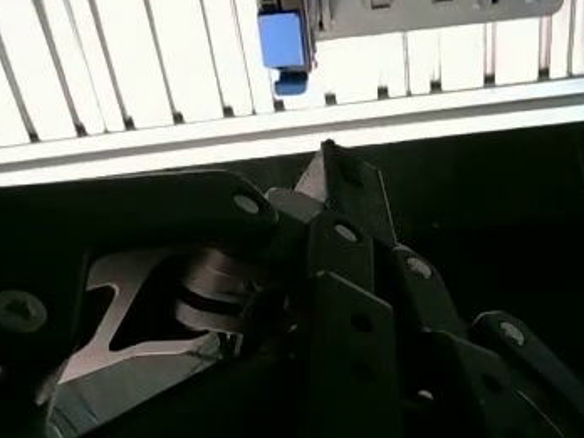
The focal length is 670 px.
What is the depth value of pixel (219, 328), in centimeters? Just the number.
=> 11.3
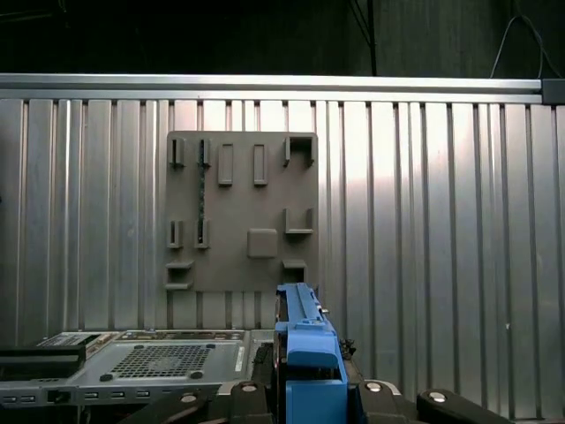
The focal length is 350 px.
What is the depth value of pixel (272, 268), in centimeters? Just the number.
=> 47.5
